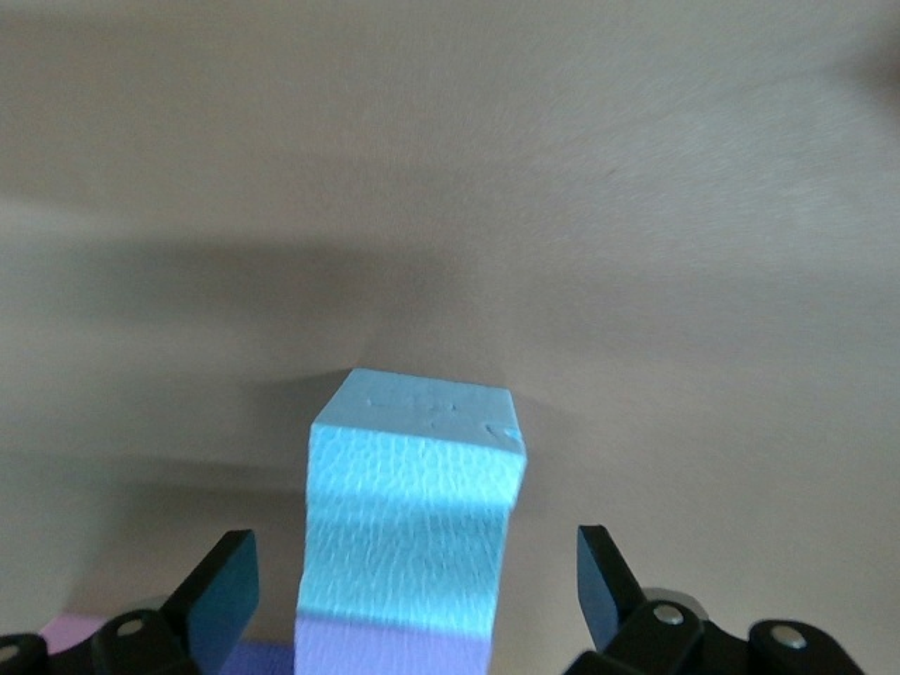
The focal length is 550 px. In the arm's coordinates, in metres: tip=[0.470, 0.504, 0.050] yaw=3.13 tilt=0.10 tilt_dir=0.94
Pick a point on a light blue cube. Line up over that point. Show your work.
Light blue cube: at (415, 492)
Where the gripper would land: (417, 537)
Error right in the image: about 0.001 m
Error up in the image: about 0.020 m
Image right, in the arm's axes = (cos(yaw), sin(yaw)) = (cos(3.13), sin(3.13)) = (-1.000, 0.012)
Image up, in the arm's axes = (-sin(yaw), cos(yaw)) = (-0.012, -1.000)
Move = error right * image right + error up * image up = 0.001 * (-1.000, 0.012) + 0.020 * (-0.012, -1.000) = (-0.001, -0.020) m
New position = tip + move = (0.470, 0.504) + (-0.001, -0.020) = (0.469, 0.484) m
Length of the move = sqrt((-0.001)^2 + (-0.020)^2) = 0.02002 m
Already lined up (within 0.02 m)? 0.02002 >= 0.02, so no
